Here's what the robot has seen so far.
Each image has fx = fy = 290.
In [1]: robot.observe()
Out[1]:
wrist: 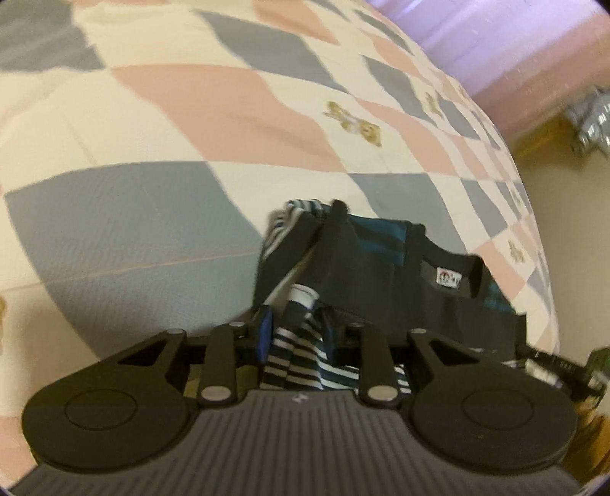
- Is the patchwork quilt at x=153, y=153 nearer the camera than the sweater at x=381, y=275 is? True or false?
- True.
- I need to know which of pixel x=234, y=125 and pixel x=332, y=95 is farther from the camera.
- Pixel x=332, y=95.
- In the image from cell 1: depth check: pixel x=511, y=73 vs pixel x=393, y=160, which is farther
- Pixel x=511, y=73.
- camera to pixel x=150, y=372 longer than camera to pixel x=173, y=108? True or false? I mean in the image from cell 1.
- False.
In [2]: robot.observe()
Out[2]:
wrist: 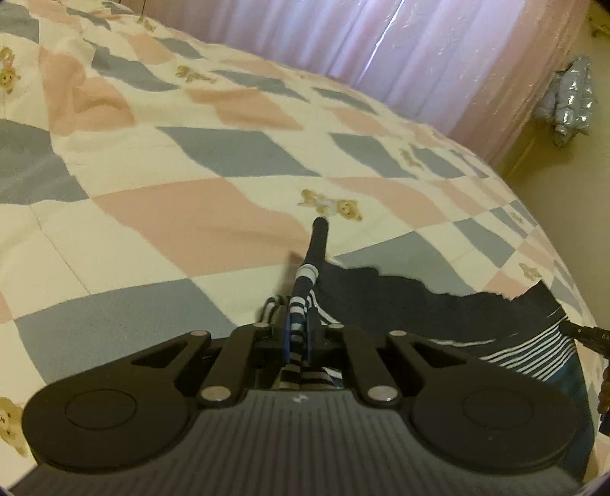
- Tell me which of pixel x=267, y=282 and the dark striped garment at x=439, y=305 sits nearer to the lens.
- Pixel x=267, y=282.
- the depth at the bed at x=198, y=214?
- About 23.2 centimetres.
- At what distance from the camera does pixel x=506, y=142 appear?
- About 144.7 centimetres.
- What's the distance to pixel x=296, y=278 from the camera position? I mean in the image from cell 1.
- About 15.9 centimetres.
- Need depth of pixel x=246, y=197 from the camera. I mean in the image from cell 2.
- About 26.9 centimetres.
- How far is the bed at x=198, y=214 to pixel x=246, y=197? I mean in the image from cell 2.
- About 5.5 centimetres.
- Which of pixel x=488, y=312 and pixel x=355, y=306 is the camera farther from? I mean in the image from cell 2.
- Pixel x=488, y=312.
